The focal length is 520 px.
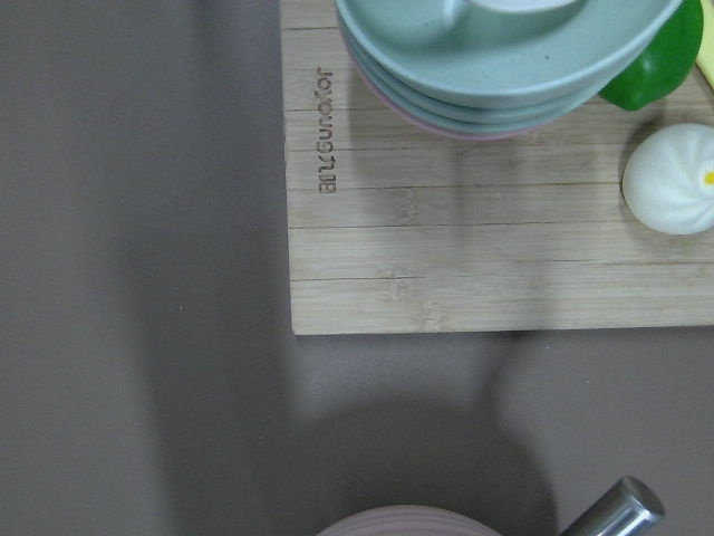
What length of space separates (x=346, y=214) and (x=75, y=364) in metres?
0.197

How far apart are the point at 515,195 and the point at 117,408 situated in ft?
0.922

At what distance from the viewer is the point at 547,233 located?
307 millimetres

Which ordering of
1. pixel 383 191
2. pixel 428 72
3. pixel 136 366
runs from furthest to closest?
pixel 136 366 → pixel 383 191 → pixel 428 72

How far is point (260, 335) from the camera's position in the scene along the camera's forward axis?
0.323 m

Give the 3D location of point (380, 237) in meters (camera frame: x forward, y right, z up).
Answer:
(0.308, 0.013, 0.017)

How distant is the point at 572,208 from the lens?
1.002 feet

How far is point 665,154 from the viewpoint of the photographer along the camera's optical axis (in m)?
0.276

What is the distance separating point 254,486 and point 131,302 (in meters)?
0.142

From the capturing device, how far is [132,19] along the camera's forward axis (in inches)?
12.08

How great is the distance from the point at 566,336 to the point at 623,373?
0.043 m

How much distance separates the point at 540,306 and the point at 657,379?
90 millimetres

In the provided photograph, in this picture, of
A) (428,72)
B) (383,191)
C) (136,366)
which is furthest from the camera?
(136,366)

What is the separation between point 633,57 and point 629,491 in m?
0.163

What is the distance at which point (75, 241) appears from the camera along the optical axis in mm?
320

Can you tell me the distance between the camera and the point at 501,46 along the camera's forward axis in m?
0.240

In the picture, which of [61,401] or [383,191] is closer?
[383,191]

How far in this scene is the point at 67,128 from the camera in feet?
1.029

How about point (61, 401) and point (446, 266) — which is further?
point (61, 401)

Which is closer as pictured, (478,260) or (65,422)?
(478,260)

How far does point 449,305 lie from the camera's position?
0.312 metres

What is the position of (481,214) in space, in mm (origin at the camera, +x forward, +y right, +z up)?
(306, 73, 30)

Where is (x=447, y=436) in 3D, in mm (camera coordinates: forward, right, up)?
(327, 57, -108)
